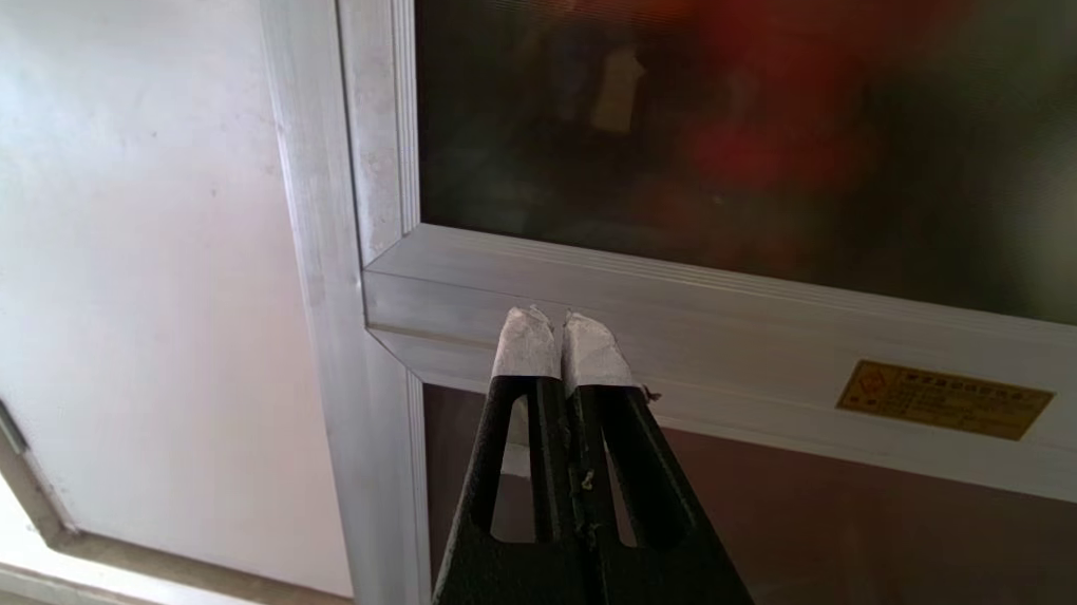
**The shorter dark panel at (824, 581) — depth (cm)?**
43 centimeters

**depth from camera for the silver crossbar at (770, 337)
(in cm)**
33 centimeters

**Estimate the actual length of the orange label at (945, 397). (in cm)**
9 centimeters

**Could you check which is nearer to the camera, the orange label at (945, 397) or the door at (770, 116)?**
The door

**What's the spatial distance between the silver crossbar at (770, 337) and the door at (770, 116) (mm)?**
106 millimeters

